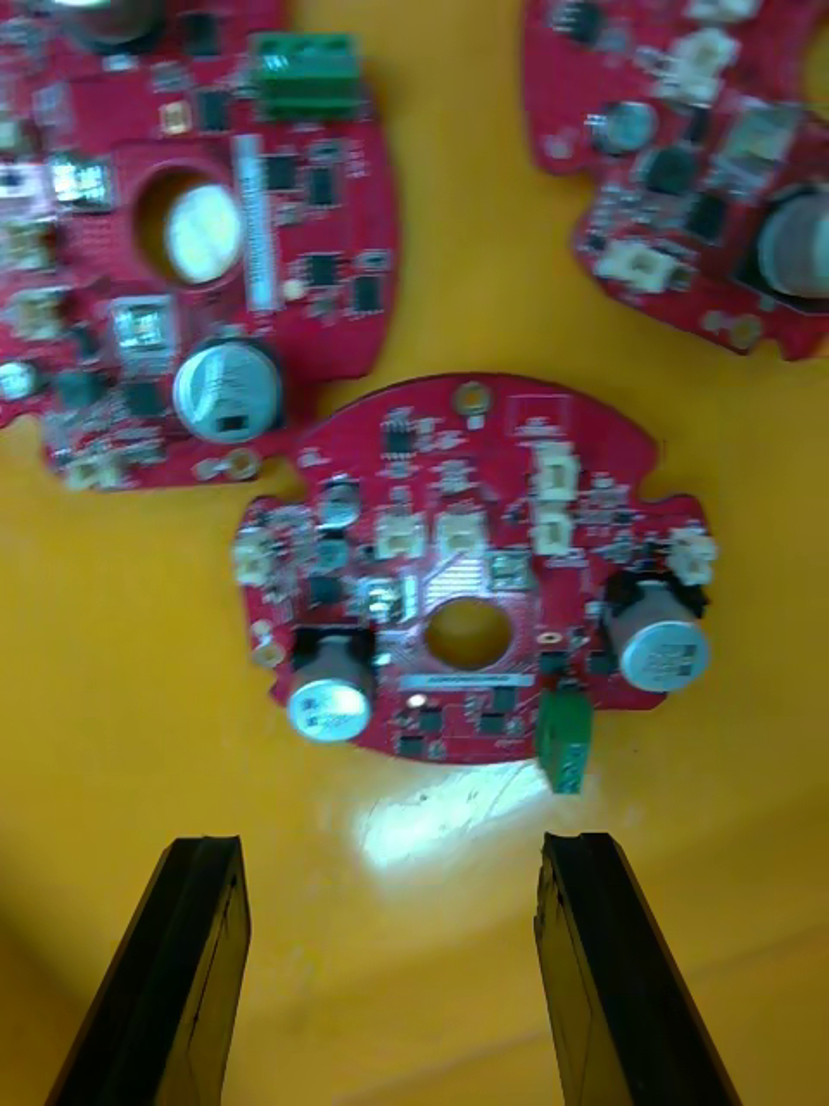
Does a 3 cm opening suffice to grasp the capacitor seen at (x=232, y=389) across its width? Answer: yes
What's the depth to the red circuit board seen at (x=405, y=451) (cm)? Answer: roughly 12.2 cm
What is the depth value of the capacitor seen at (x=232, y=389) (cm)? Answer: roughly 11.0 cm
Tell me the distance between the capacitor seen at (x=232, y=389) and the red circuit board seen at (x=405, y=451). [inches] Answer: roughly 1.2 in
